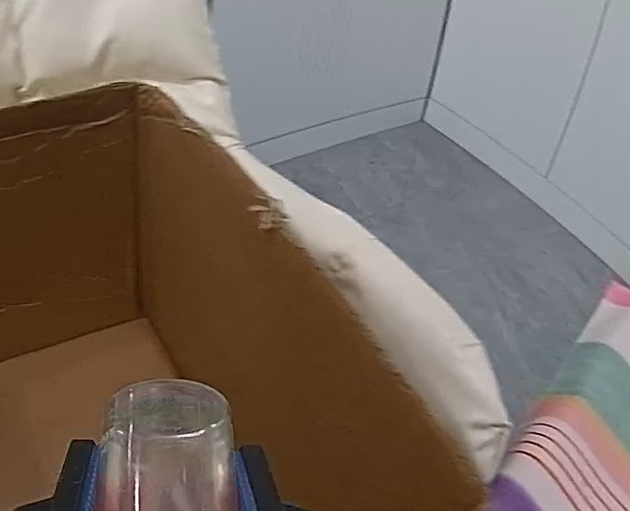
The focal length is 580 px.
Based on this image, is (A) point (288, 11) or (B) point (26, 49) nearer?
(B) point (26, 49)

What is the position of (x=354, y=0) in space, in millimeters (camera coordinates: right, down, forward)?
(119, -581, 1248)

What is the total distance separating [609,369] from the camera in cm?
46.9

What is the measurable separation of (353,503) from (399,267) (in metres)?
0.187

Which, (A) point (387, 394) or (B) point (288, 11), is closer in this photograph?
(A) point (387, 394)

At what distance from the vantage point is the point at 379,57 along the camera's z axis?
4.682 ft

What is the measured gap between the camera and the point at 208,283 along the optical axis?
331 millimetres

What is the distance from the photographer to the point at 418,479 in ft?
0.672

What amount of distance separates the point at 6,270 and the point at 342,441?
266mm

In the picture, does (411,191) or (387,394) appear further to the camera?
(411,191)

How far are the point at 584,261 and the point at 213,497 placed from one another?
1.447 m

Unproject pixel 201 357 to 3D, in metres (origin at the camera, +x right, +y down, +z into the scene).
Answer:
(-0.075, 0.068, 0.376)

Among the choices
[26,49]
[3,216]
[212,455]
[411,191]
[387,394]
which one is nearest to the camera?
[212,455]

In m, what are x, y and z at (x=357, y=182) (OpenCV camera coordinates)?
(0.108, -0.177, 1.417)

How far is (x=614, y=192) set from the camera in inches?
50.95

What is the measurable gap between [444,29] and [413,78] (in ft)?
0.562

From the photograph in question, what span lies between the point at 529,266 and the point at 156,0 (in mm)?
1089

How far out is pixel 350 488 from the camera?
0.817 feet

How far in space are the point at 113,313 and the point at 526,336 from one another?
93.0cm

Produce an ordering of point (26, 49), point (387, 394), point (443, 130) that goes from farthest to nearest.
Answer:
point (443, 130) → point (26, 49) → point (387, 394)

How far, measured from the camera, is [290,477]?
304 millimetres

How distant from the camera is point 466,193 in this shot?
4.802 feet

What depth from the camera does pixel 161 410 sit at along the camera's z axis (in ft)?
0.380
